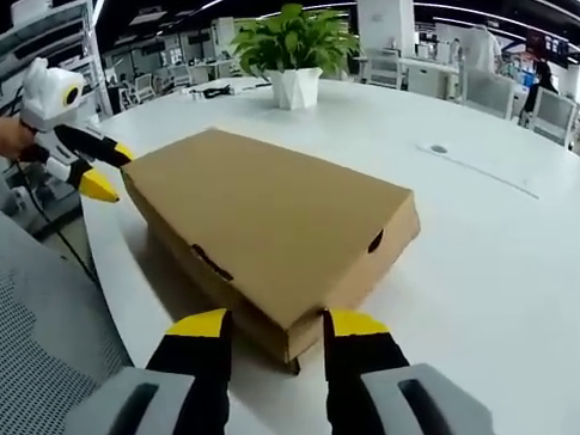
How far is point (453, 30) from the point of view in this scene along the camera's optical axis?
3.928 m

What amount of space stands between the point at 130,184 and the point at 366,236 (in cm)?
24.0

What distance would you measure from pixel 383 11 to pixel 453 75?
106.47 inches

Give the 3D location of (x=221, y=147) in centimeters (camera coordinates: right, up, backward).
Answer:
(-7.3, 7.5, -25.6)

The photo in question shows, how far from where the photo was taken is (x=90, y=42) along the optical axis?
1.189 m

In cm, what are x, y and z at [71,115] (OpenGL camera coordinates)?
(-27.2, 12.4, -20.6)

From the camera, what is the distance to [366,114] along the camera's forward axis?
65.5 centimetres

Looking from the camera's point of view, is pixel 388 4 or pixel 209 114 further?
pixel 388 4

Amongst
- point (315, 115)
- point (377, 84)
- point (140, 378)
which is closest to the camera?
point (140, 378)

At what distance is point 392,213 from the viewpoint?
0.164 meters

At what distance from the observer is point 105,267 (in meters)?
0.269

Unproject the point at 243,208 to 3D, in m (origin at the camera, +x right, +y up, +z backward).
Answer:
(-0.032, 0.006, -0.174)

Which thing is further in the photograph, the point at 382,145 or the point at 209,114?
the point at 209,114

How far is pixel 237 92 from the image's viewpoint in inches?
41.03

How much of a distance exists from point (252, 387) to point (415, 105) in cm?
89.3

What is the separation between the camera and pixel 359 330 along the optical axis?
9.1 cm

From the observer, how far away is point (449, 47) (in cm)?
328.4

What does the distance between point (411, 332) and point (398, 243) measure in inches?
3.57

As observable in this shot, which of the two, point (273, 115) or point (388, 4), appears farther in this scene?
point (388, 4)

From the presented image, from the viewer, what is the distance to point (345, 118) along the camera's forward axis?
24.68 inches

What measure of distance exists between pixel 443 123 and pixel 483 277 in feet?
1.799

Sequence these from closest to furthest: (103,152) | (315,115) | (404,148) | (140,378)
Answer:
(140,378)
(103,152)
(404,148)
(315,115)

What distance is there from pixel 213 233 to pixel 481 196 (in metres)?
0.402
